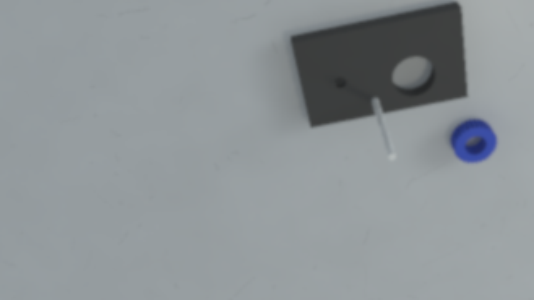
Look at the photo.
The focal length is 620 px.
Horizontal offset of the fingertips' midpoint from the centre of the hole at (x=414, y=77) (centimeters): 8.1
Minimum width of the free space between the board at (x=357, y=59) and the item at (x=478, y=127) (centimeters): 2.2
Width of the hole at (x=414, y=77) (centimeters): 2.6
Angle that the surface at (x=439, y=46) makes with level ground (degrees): 0
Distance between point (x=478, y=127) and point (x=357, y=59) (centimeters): 9.3
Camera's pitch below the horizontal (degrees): 58
